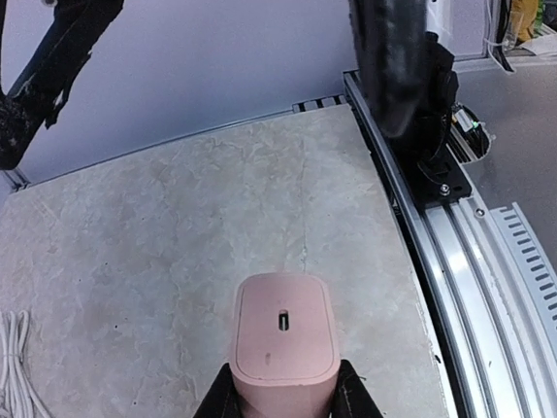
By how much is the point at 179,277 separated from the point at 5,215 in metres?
0.47

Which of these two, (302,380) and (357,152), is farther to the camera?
(357,152)

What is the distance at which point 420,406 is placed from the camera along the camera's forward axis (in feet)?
0.74

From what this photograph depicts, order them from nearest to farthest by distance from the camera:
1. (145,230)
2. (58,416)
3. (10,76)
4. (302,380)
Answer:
(302,380), (58,416), (145,230), (10,76)

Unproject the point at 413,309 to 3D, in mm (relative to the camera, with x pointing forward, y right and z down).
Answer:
(281, 120, 90)

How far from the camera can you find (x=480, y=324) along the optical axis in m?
0.25

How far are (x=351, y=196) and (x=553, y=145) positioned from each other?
300mm

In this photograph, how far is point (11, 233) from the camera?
0.49 metres

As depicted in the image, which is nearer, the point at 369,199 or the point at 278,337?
the point at 278,337

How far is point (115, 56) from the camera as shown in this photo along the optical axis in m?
0.49

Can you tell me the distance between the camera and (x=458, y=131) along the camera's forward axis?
40.5 centimetres

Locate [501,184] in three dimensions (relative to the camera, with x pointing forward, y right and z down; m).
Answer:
(0.339, 0.258, -0.028)

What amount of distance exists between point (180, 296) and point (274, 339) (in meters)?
0.29

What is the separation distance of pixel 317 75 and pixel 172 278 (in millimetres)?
409

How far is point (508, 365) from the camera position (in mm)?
222

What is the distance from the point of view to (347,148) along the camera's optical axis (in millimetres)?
433

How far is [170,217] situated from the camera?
42.1cm

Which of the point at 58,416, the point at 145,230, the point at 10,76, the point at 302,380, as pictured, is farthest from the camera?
the point at 10,76

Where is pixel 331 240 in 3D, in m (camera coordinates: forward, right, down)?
(0.348, 0.054, 0.032)

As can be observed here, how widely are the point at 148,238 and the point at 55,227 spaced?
20.1 cm

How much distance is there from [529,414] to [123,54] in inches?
27.14

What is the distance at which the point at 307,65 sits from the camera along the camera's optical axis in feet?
1.78

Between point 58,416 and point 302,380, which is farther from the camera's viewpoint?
point 58,416
